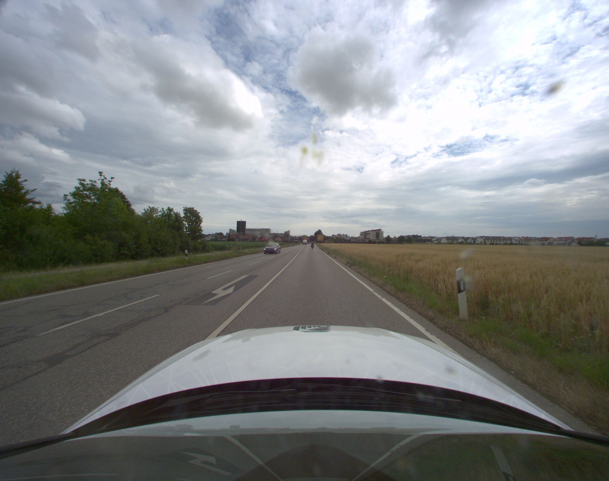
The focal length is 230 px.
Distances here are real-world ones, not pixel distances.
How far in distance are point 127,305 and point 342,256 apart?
18406mm

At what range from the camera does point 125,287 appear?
319 inches

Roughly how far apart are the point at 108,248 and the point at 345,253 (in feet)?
70.9

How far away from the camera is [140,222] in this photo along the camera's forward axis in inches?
871

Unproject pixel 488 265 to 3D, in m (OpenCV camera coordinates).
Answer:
(5.51, 0.79, 6.98)

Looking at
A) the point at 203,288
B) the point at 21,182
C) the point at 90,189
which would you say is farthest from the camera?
the point at 90,189

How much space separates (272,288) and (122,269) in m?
9.55

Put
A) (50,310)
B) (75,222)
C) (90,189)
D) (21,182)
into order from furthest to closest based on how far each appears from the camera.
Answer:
(75,222) → (90,189) → (21,182) → (50,310)

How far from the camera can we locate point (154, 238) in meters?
23.5

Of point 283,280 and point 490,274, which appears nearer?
point 490,274

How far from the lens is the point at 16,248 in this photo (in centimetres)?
1293

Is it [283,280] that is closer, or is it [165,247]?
[283,280]

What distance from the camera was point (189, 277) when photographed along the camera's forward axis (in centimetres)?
1046

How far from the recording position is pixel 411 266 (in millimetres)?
9734

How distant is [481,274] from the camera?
21.0 ft

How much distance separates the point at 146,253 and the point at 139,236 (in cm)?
172

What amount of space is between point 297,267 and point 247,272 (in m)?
3.51

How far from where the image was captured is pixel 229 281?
352 inches

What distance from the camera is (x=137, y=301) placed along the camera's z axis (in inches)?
238

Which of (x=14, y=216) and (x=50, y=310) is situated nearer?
(x=50, y=310)

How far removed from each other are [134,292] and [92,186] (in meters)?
17.8

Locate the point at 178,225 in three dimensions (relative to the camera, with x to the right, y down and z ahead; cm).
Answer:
(-1661, -172, 2903)

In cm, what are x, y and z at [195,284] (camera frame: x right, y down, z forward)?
(-426, 167, 856)
